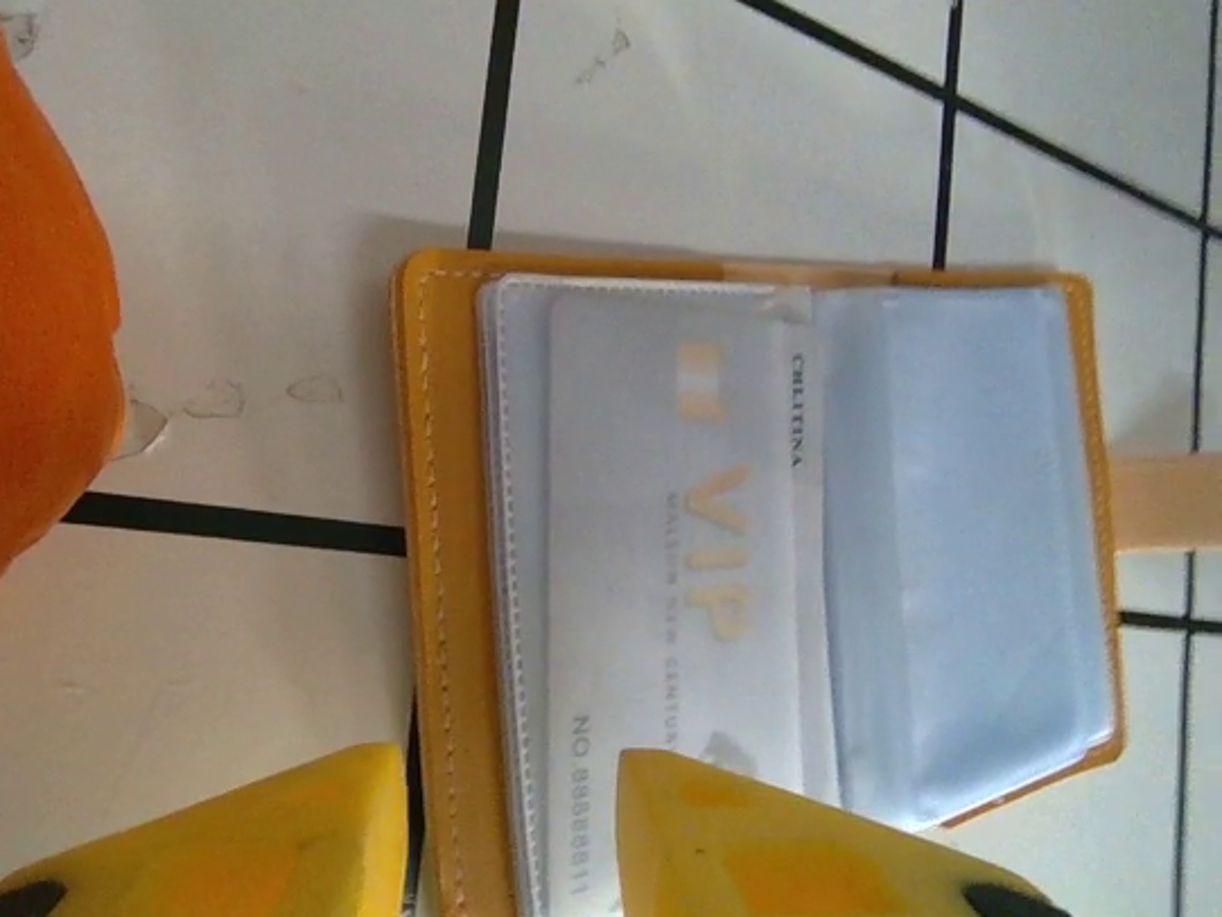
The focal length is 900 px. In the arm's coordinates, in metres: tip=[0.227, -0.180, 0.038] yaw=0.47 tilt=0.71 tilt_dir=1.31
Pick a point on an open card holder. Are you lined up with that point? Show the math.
Open card holder: at (448, 599)
Spot straight below the gripper: (397, 731)
Gap right in the picture: about 0.005 m
Gap up in the picture: about 0.017 m
Picture right, in the arm's axes = (cos(yaw), sin(yaw)) = (cos(0.47), sin(0.47)) = (0.892, 0.453)
Picture up, in the arm's axes = (-sin(yaw), cos(yaw)) = (-0.453, 0.892)
Move = gap right * picture right + gap up * picture up = 0.005 * (0.892, 0.453) + 0.017 * (-0.453, 0.892) = (-0.003, 0.017) m
New position = tip + move = (0.227, -0.180) + (-0.003, 0.017) = (0.224, -0.163) m
Length of the move = sqrt((-0.003)^2 + 0.017^2) = 0.017 m
Lined up (within 0.02 m)? 0.017 < 0.02, so yes
